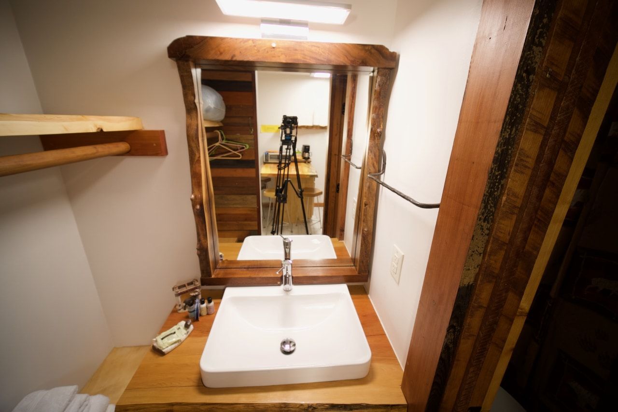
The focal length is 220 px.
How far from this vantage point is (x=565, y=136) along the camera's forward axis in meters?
0.37

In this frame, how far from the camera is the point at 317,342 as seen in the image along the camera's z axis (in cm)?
86

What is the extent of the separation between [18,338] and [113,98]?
90cm

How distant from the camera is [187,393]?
0.67 meters

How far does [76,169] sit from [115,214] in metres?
0.22

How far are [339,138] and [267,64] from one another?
1.36ft

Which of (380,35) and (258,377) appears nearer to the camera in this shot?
(258,377)

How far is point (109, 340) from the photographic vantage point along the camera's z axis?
1.14m

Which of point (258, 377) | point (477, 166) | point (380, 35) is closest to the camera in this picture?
point (477, 166)

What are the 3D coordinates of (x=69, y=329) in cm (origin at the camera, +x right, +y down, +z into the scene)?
(-102, 52, 95)

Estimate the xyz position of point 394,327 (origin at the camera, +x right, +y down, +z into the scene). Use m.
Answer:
(0.31, 0.43, 0.80)

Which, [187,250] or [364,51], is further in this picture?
[187,250]

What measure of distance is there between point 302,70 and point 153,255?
40.6 inches

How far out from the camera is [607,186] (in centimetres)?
76

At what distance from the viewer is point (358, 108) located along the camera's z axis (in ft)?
3.13

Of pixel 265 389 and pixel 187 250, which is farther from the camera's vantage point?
pixel 187 250

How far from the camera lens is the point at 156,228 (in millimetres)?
984

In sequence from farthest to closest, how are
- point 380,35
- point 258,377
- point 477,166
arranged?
point 380,35 → point 258,377 → point 477,166

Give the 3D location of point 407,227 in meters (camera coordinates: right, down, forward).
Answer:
(0.31, 0.07, 0.71)

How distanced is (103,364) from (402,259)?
4.91 feet

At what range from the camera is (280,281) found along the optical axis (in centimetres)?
100

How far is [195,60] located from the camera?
77 centimetres

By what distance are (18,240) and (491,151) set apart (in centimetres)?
140
